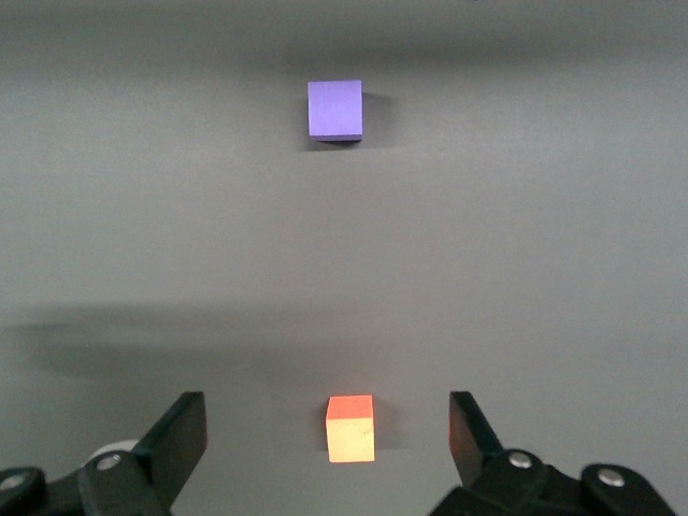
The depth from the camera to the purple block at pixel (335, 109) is 0.478 metres.
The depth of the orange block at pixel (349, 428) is 0.544 metres.
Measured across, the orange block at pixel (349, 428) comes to 0.064 metres.
